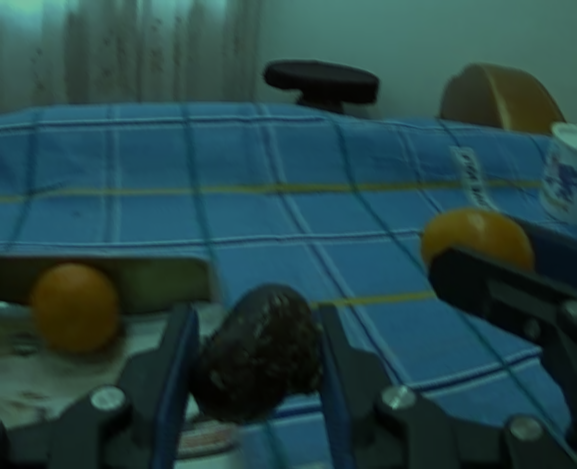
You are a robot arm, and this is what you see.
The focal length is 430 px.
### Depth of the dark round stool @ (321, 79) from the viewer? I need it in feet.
6.5 feet

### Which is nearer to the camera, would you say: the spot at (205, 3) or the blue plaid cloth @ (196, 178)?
The blue plaid cloth @ (196, 178)

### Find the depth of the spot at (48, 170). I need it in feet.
1.2 feet

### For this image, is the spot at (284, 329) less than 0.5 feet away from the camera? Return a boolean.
True

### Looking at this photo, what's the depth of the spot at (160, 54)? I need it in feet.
5.2 feet

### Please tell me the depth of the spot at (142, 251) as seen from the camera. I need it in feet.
1.0 feet

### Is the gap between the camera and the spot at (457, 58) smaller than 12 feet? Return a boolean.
True

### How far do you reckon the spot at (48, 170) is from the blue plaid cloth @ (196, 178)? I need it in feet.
0.5 feet

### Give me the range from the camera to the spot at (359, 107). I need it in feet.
7.8 feet

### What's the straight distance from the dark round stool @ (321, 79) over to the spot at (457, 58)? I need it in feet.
3.0 feet

